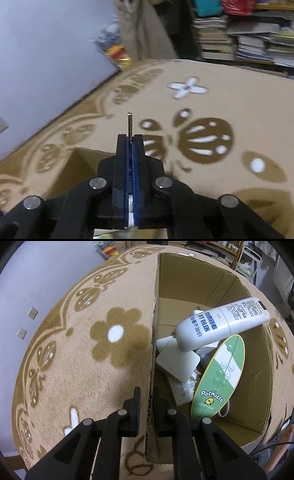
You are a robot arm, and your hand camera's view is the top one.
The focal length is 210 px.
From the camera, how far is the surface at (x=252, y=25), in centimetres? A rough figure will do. Estimated at 96 centimetres.
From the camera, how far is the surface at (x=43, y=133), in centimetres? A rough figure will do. Estimated at 60 centimetres.
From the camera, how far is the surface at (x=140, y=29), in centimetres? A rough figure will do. Estimated at 120 centimetres.
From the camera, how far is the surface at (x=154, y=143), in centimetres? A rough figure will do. Estimated at 43 centimetres.
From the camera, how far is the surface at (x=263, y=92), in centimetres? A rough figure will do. Estimated at 43 centimetres.
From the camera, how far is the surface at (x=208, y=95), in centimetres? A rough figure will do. Estimated at 49 centimetres.
